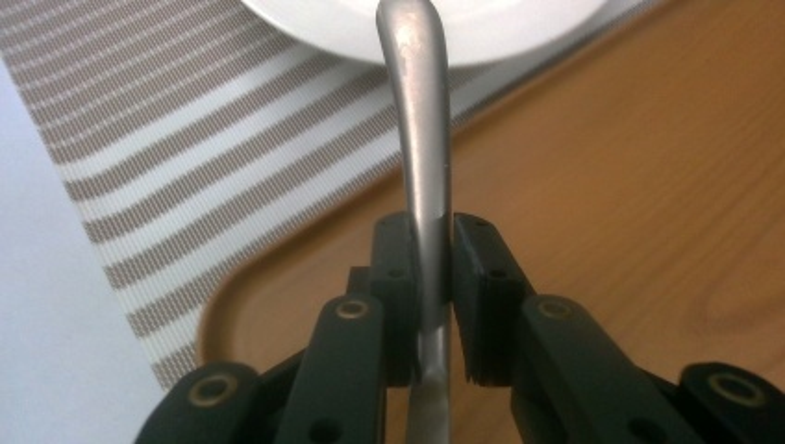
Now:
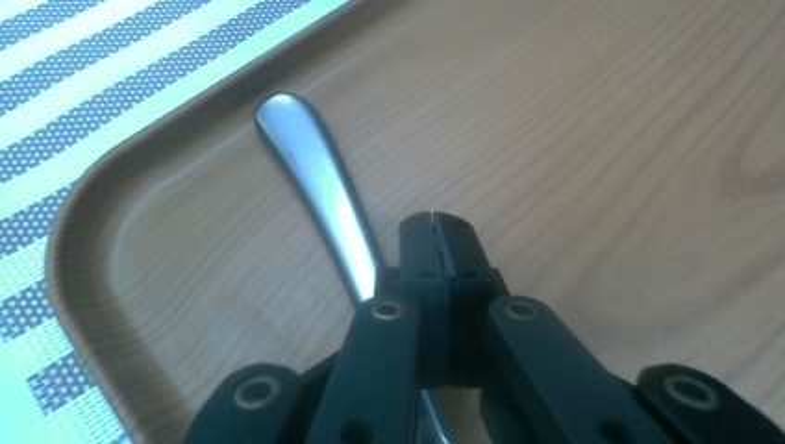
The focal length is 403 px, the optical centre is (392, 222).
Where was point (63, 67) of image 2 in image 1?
[200, 181]
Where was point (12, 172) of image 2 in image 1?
[164, 262]
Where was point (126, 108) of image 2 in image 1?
[243, 217]
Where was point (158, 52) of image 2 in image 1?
[266, 173]
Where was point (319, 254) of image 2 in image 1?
hidden
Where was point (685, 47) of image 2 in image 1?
[676, 201]
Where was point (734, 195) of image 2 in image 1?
[696, 332]
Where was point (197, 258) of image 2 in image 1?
[290, 342]
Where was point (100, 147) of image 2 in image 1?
[224, 247]
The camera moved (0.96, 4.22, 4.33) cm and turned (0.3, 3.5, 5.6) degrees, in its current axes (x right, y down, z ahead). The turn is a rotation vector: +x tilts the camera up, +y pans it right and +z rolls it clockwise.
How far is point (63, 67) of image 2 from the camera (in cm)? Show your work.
Same point in image 1: (200, 181)
Lens distortion: small
With the camera's turn undone = (200, 181) rotated by (-0.3, -3.5, -5.6) degrees = (166, 203)
Disparity in y = 203 - 67 = 136 px
Pixels from centre = 203 - 222 = -19 px
Depth = (focal length * move down - pixels from centre * move ahead) / disparity = (403 * 4.22 - (-19) * 4.33) / 136 = (1700.66 - (-82.27)) / 136 = 1782.93 / 136 = 13.1 cm
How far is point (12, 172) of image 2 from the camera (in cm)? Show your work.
Same point in image 1: (164, 262)
Lens distortion: small
With the camera's turn undone = (164, 262) rotated by (-0.3, -3.5, -5.6) degrees = (136, 290)
Disparity in x = 136 - 12 = 124 px
Pixels from centre = 136 - 392 = -256 px
Depth = (focal length * move right - pixels from centre * move ahead) / disparity = (403 * 0.96 - (-256) * 4.33) / 124 = (386.88 - (-1108.48)) / 124 = 1495.36 / 124 = 12.1 cm
